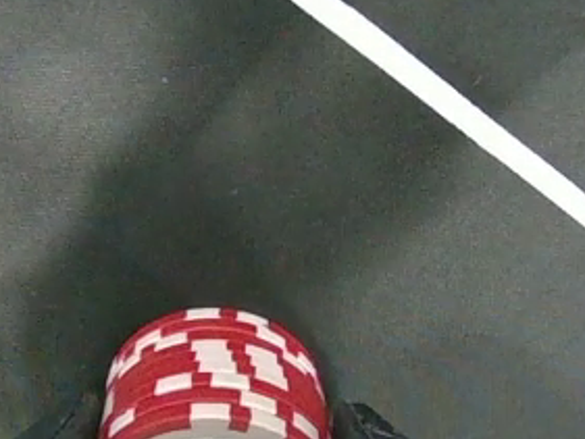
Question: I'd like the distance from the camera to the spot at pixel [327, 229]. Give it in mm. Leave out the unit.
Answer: 136

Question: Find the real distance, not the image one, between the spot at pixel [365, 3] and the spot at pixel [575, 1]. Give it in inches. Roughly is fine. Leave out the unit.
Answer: 1

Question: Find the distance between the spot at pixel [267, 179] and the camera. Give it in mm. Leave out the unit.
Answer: 131

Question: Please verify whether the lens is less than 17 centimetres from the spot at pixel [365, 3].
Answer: yes

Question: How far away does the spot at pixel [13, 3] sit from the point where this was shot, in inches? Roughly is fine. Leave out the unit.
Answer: 5

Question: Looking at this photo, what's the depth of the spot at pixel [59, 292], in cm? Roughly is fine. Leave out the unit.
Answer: 14

